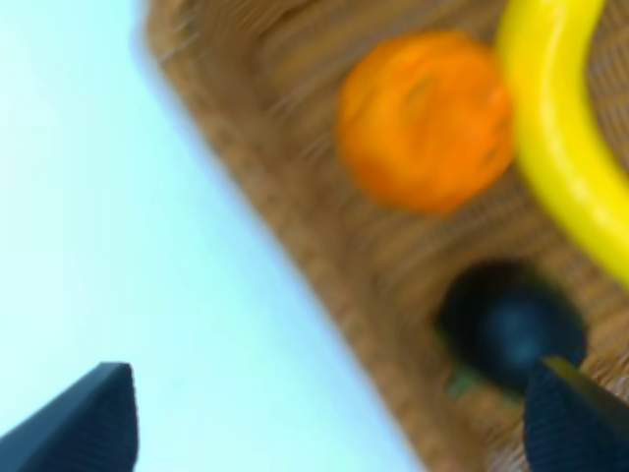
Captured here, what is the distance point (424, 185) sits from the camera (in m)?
0.225

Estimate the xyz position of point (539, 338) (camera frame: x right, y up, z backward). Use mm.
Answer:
(89, -39, -237)

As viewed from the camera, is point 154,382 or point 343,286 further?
point 154,382

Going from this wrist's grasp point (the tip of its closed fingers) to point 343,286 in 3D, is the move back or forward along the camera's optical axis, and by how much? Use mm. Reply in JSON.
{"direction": "forward", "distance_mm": 95}

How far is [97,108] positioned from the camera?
0.882 feet

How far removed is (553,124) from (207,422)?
214mm

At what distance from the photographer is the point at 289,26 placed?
27.0 cm

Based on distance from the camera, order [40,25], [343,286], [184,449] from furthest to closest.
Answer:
[184,449] → [40,25] → [343,286]

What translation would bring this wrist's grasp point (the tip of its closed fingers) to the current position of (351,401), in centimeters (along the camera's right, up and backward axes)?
(1.5, -5.6, -20.0)

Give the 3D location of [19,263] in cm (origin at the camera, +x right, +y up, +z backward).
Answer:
(-13.5, -1.0, -27.3)

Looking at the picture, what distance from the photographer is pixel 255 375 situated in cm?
30.6

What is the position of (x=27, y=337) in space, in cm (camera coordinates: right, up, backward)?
(-13.4, -4.6, -28.0)

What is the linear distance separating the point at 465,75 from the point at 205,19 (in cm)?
9.5

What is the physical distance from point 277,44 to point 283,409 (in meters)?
0.182

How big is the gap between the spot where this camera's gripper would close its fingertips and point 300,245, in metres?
0.092

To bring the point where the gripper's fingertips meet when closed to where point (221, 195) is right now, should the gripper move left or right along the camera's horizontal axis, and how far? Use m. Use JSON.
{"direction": "left", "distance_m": 0.049}

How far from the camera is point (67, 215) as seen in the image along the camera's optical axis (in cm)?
27.4

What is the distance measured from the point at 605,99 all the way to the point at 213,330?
0.730 feet

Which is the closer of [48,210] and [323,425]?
[48,210]

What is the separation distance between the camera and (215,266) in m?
0.291

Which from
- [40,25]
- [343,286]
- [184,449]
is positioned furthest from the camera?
[184,449]

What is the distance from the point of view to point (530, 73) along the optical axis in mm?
227

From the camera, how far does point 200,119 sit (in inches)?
7.58

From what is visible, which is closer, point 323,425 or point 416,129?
point 416,129

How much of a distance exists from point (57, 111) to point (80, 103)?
0.40 inches

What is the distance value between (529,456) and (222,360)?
204 millimetres

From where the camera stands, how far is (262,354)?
30.5 centimetres
